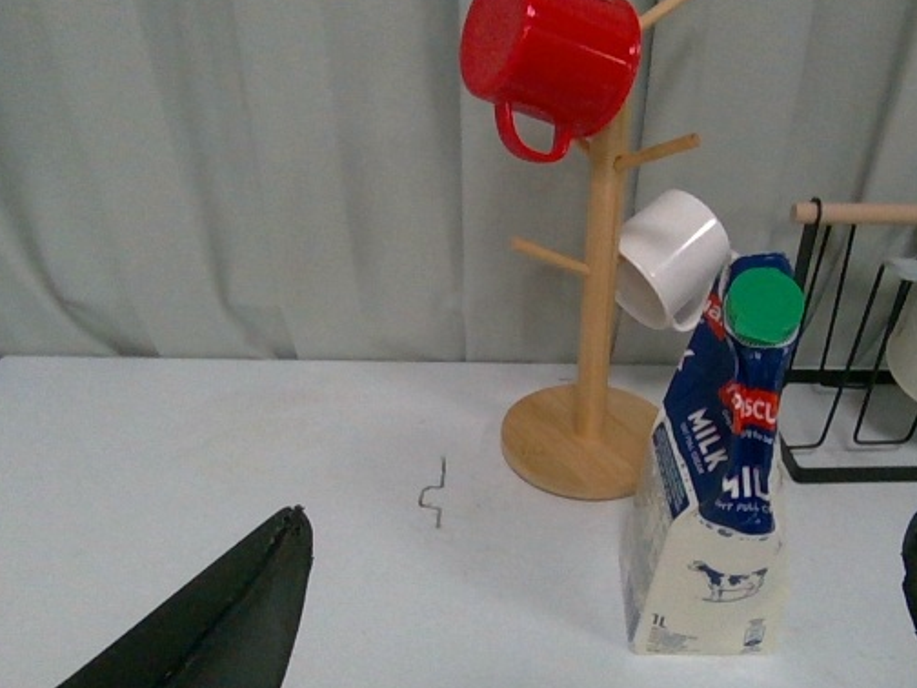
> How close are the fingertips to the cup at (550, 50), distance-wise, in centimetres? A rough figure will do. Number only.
30
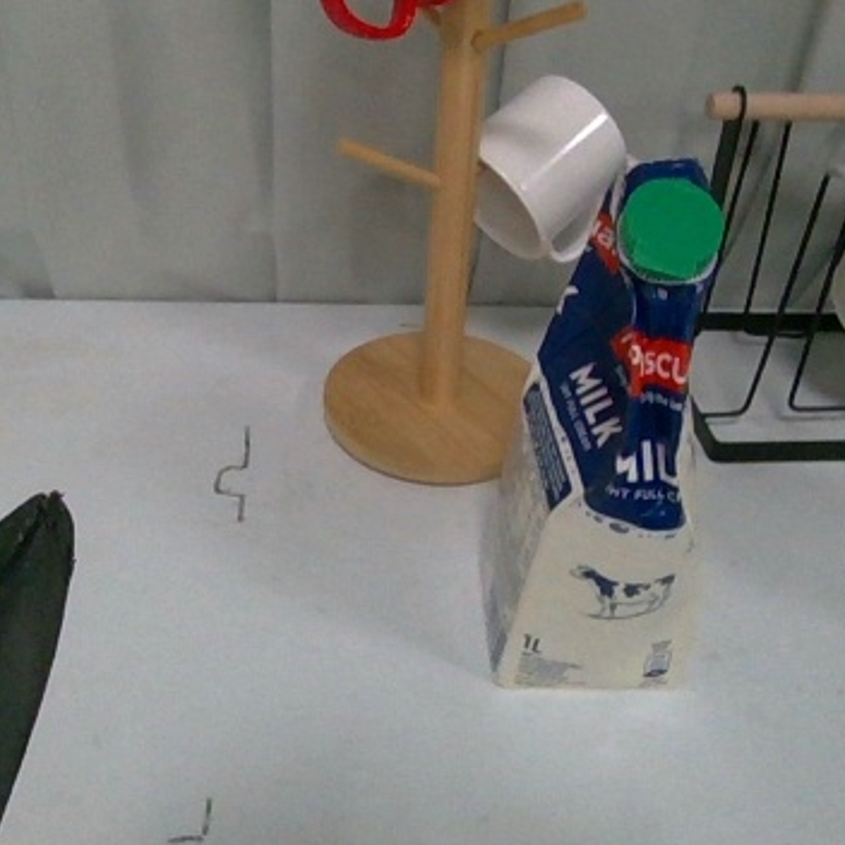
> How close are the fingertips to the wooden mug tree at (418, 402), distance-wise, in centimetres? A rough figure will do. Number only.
42
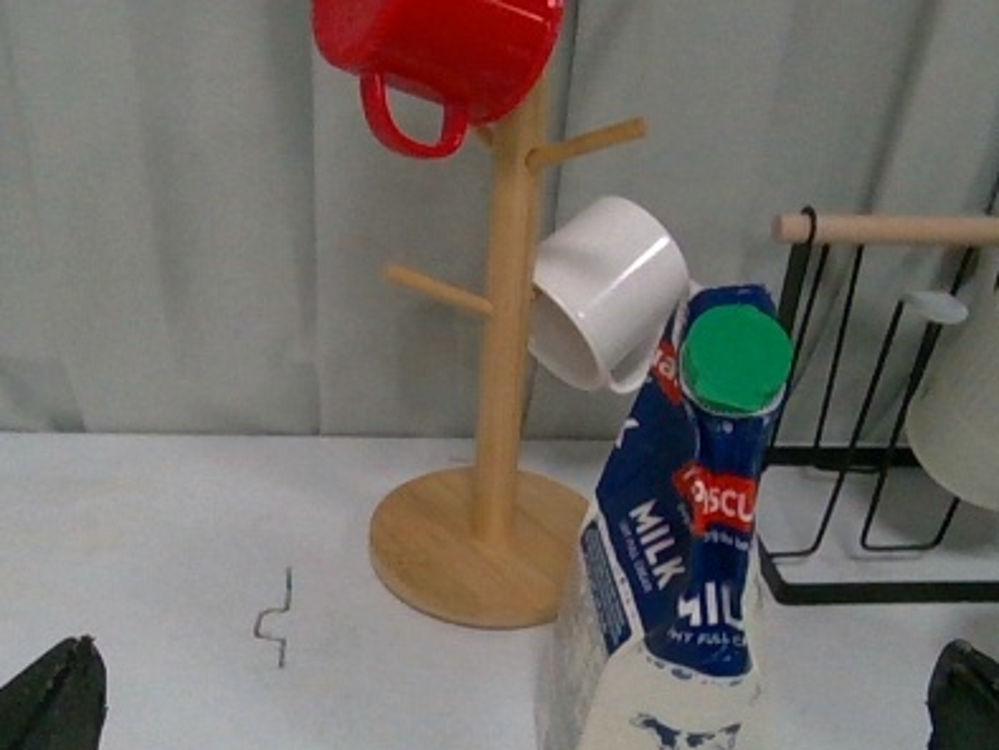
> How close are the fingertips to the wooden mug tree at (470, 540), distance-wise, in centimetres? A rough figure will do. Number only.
42
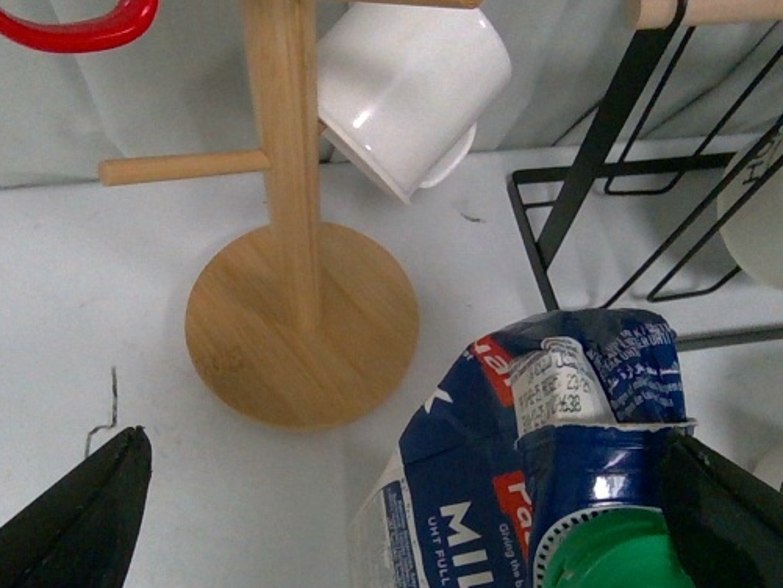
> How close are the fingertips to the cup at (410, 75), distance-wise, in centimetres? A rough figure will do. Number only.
16
